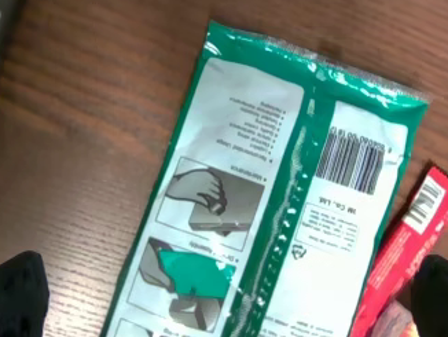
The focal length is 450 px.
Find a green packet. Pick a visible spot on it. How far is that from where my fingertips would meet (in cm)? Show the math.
Where the fingertips would meet: at (222, 278), depth ~ 9.5 cm
Green packet: at (241, 284), depth ~ 24.8 cm
Forward = object depth - fingertip depth = 24.8 - 9.5 = 15.3 cm
Right of the fingertips ~ 0.9 cm
Down from the fingertips ~ 5.7 cm
Distance = sqrt(forward**2 + right**2 + down**2) = sqrt(15.3**2 + 0.9**2 + 5.7**2) = 16.4 cm
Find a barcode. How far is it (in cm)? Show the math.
Pixel: (351, 165)
Edges: (323, 151), (379, 170)
Apparent size = sqrt((379 - 323)**2 + (170 - 151)**2) = 59 px
Physical size ~ 3.5 cm
Distance = focal length * physical size / apparent size = 450 * 3.5 / 59 = 26.7 cm
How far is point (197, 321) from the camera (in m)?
0.245
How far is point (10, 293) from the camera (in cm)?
8.2
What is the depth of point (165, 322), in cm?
24.4
